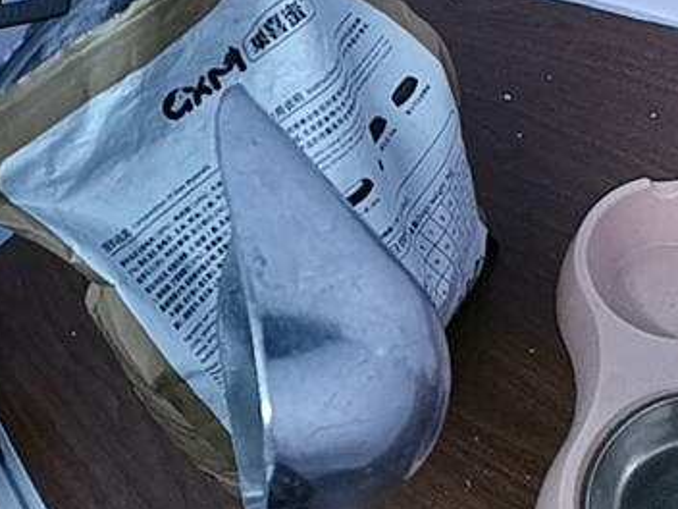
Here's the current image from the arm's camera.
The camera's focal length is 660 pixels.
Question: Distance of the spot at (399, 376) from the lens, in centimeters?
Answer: Around 10.1 cm

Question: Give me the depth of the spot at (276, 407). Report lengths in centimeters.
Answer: Around 9.1 cm

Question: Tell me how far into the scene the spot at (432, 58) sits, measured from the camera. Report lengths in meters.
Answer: Around 0.339 m

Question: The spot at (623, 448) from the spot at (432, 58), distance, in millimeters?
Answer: Around 236 mm

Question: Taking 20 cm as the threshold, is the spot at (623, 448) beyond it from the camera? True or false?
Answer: True

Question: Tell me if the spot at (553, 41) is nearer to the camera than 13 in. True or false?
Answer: False

